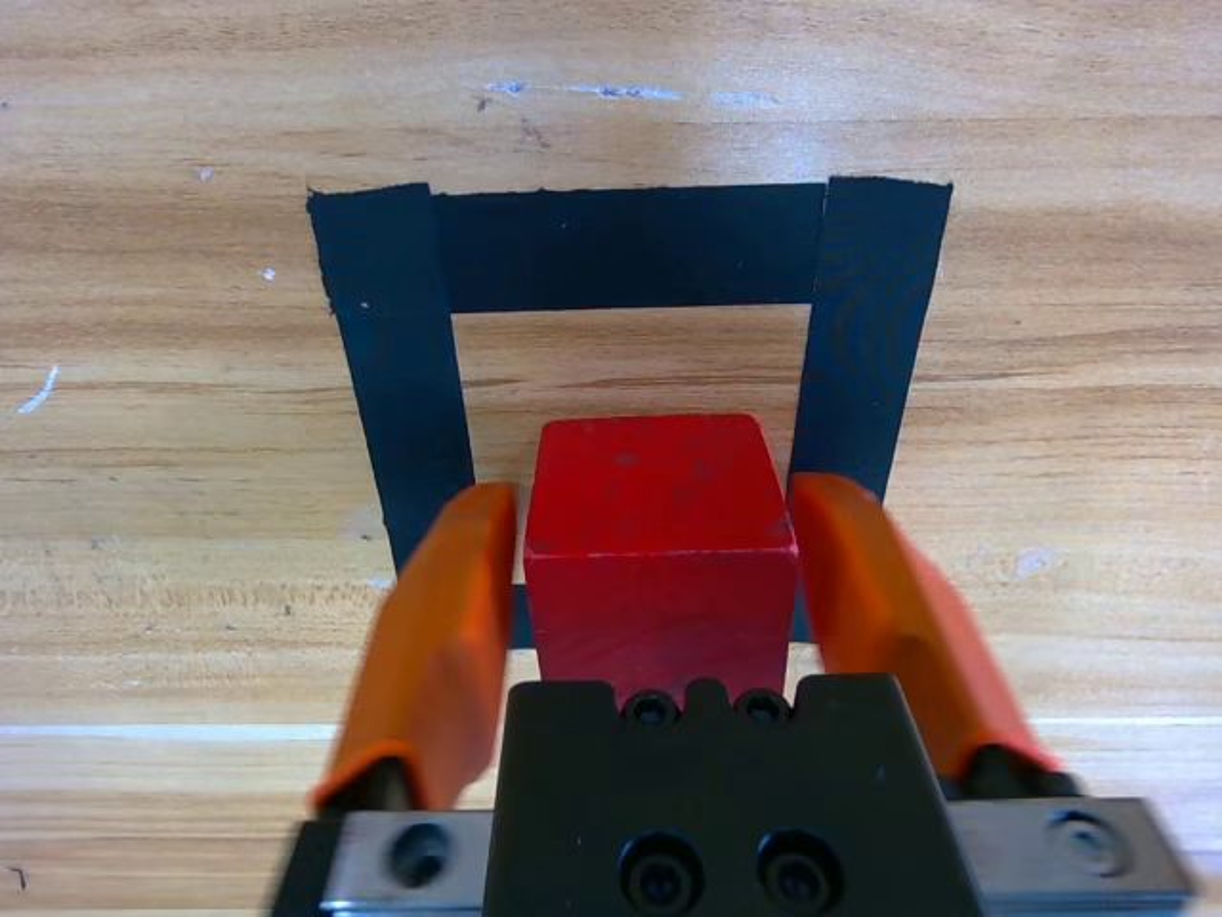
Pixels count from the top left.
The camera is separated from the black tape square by 0.125 metres.
